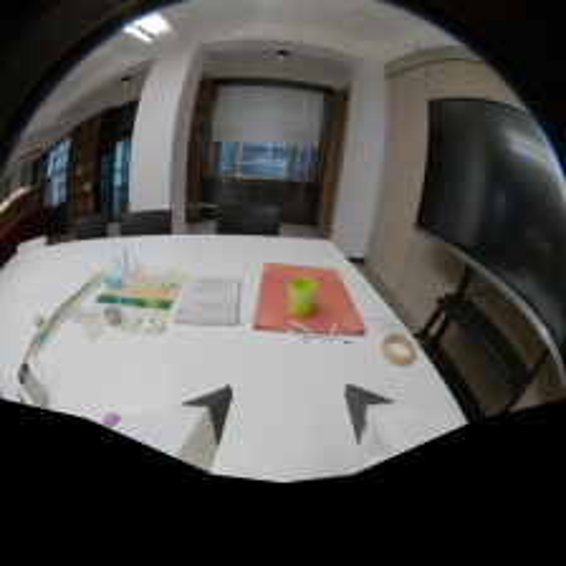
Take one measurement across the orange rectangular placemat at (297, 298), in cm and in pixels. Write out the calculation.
Physical span ≈ 29.1 cm
Edges: (257, 296), (351, 301)
Apparent span = √((351 − 257)² + (301 − 296)²) = 94 px
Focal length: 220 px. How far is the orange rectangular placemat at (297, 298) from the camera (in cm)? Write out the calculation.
Distance from the camera = focal length × physical span / apparent span = 220 × 29.1 / 94 = 68.1 cm
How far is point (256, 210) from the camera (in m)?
1.623
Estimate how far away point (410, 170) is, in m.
1.844
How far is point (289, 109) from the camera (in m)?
3.496
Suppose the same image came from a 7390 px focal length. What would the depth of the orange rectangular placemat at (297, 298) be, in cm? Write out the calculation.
Distance from the camera = focal length × physical span / apparent span = 7390 × 29.1 / 94 = 2287.8 cm
